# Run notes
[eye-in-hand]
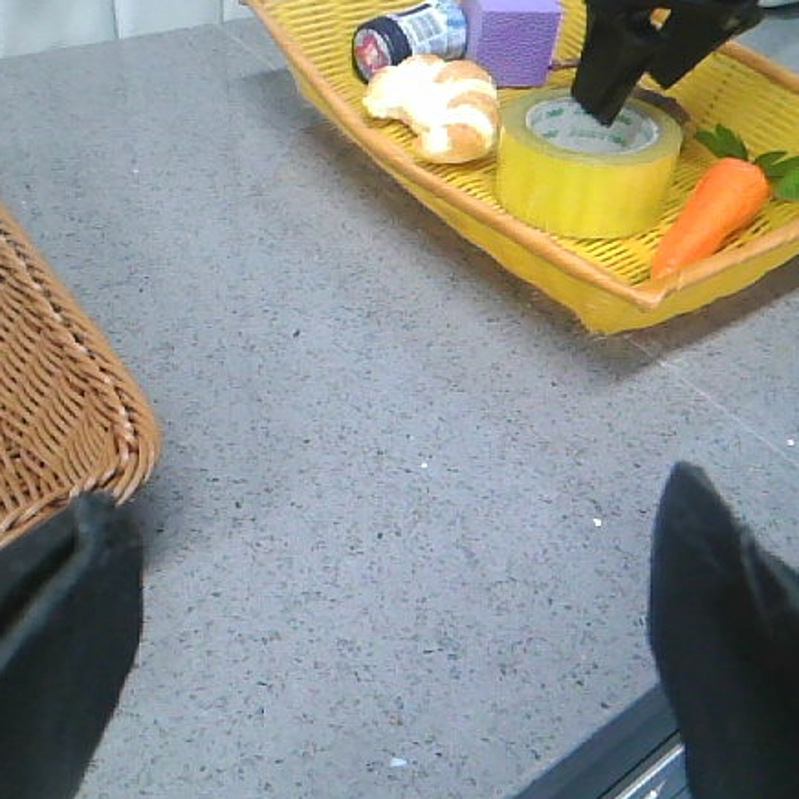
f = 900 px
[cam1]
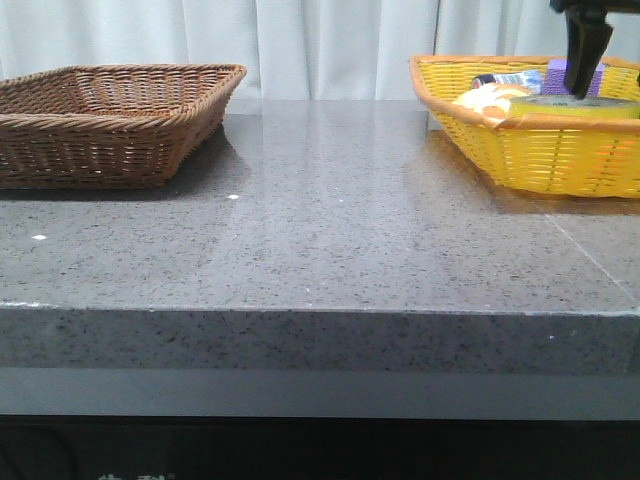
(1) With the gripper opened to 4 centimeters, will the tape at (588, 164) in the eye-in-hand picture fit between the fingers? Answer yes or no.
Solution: No
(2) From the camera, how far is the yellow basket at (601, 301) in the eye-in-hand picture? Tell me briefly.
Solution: Roughly 44.7 centimeters from the viewpoint.
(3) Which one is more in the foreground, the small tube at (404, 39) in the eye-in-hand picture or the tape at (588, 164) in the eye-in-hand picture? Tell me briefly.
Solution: Looks like the tape.
